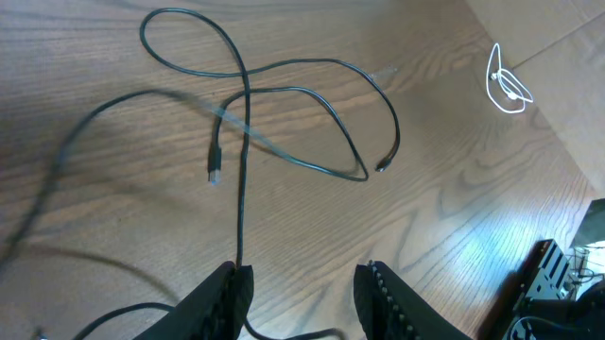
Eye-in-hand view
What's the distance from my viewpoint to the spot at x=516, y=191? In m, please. 0.628 meters
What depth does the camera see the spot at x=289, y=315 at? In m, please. 0.329 meters
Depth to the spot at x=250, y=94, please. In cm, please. 40.7 centimeters
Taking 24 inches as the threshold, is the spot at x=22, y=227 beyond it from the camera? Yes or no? No
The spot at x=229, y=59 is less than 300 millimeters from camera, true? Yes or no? No
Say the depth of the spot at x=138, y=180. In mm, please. 307 millimeters
